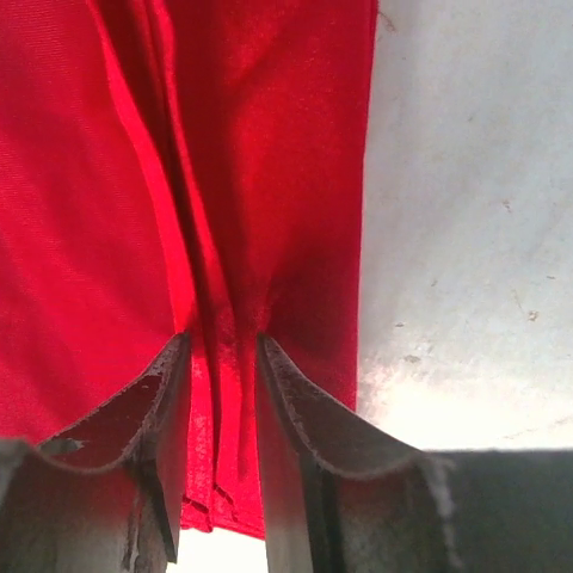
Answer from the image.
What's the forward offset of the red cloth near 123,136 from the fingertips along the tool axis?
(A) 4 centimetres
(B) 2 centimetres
A

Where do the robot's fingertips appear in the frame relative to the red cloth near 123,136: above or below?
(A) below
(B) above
A

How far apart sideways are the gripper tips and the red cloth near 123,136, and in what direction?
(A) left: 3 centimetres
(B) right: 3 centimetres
A

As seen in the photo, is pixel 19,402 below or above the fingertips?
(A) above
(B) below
B

